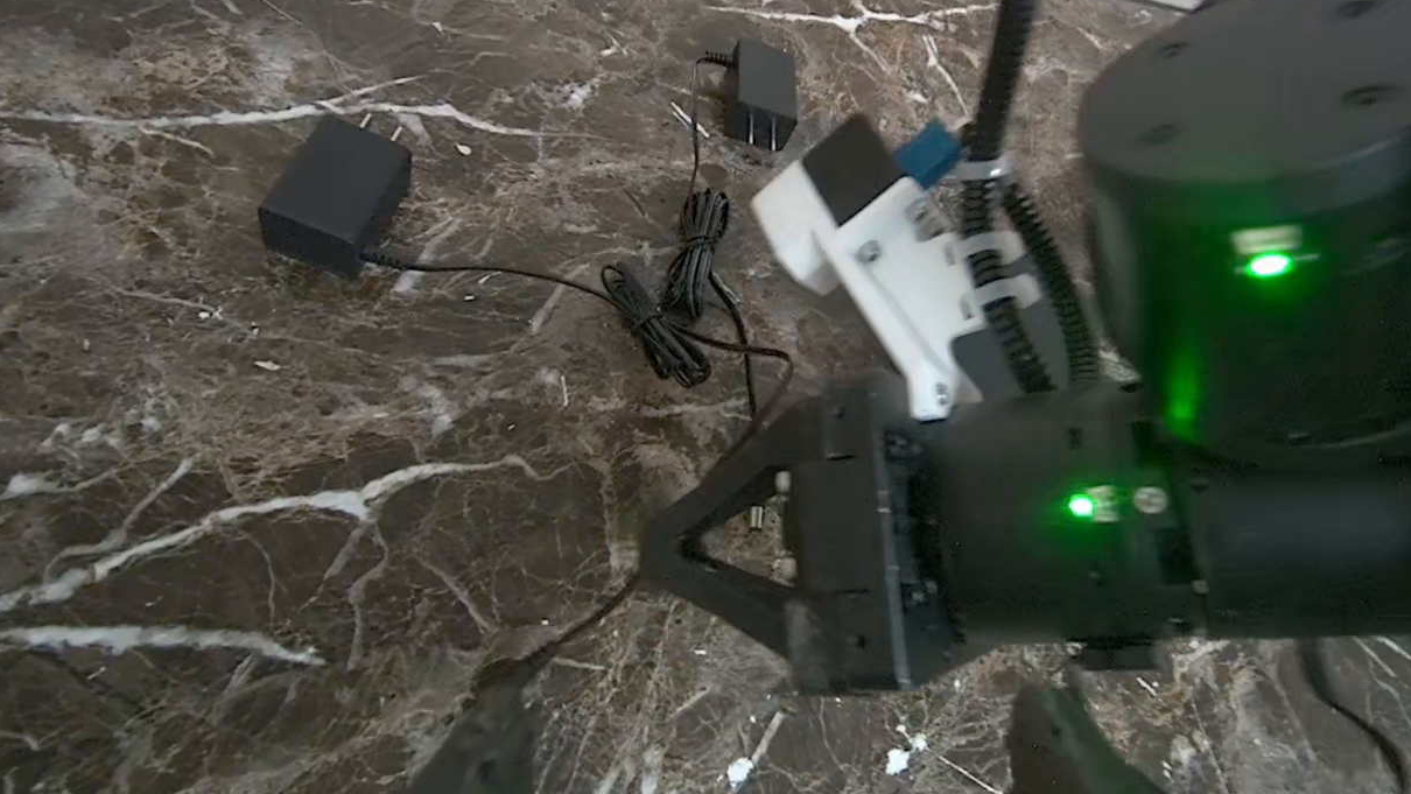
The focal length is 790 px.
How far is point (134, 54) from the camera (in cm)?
31.7
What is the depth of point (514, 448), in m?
0.299
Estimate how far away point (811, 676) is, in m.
0.172
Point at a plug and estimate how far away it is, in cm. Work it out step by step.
Position in the image: (332, 199)
Opposite edges: (299, 261), (370, 132)
Apparent size = √((370 − 299)² + (261 − 132)²) = 147 px
Actual size ≈ 5.4 cm
Depth = focal length × actual size / apparent size = 790 × 5.4 / 147 = 29.0 cm
